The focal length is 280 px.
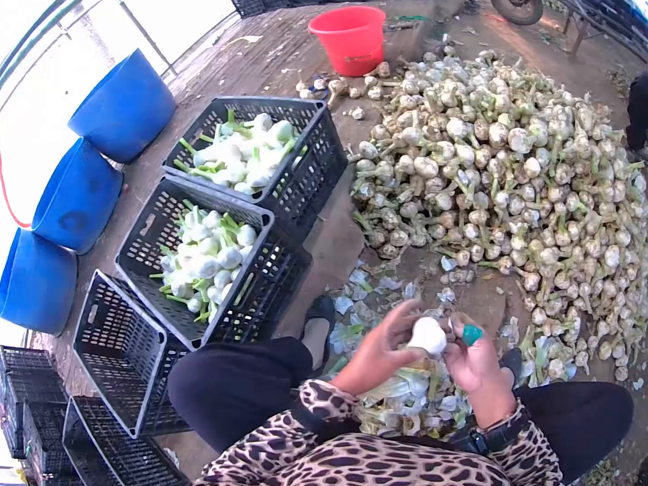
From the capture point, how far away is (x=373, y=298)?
72.7 centimetres

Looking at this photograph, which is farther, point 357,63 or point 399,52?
point 399,52

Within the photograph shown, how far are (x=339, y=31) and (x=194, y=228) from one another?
82.5cm

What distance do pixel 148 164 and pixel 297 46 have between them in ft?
3.28

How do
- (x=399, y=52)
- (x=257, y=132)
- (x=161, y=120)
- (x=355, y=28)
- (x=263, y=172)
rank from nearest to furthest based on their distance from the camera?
1. (x=263, y=172)
2. (x=257, y=132)
3. (x=355, y=28)
4. (x=399, y=52)
5. (x=161, y=120)

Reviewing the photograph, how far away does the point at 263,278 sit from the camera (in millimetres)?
538

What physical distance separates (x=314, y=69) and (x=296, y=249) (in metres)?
0.88

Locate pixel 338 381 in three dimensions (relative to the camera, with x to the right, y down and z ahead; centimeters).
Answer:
(2.0, 16.9, 30.5)

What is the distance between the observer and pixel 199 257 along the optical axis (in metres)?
0.59

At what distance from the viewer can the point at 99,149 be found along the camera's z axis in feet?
3.45

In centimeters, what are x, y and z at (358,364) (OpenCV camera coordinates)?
(4.3, 14.7, 31.1)

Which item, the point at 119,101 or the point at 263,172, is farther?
the point at 119,101

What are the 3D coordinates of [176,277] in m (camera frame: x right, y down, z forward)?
(-0.376, 0.089, 0.626)

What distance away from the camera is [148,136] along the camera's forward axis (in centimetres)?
124.6

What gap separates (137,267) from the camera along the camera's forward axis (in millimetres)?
639

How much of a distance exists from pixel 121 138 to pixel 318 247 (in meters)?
1.30

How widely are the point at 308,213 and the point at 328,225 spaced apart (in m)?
0.06

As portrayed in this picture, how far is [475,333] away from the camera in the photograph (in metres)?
0.31

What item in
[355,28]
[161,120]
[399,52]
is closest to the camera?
[355,28]

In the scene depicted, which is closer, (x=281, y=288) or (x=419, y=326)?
(x=419, y=326)

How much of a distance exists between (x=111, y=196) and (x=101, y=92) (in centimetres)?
54.1

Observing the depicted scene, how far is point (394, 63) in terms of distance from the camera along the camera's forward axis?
2.964 feet

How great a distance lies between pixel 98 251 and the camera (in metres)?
0.95
